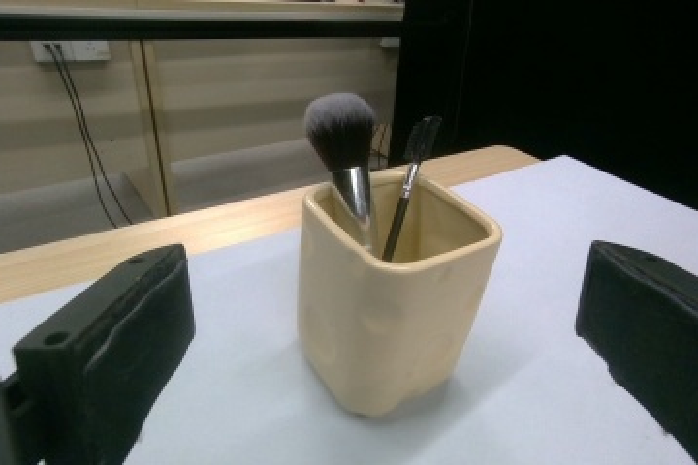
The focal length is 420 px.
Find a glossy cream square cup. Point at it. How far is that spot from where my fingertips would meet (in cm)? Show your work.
Where the fingertips would meet: at (381, 256), depth ≈ 11.2 cm
Glossy cream square cup: at (386, 314), depth ≈ 18.2 cm
Forward = object depth - fingertip depth = 18.2 - 11.2 = 7.0 cm
Right of the fingertips ≈ 0.9 cm
Down from the fingertips ≈ 2.9 cm
Distance = √(forward² + right² + down²) = √(7.0² + 0.9² + 2.9²) = 7.6 cm
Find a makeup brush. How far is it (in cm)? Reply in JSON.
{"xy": [338, 111], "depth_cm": 19.7}
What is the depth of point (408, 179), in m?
0.24
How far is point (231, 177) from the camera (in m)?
1.69
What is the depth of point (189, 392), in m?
0.23
